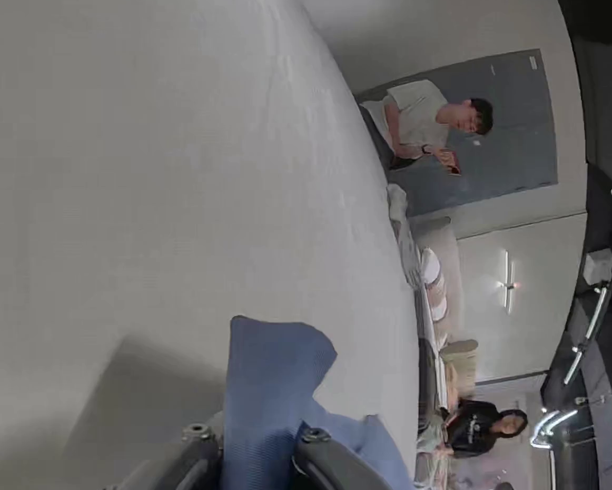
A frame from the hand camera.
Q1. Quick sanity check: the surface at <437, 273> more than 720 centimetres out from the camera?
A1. no

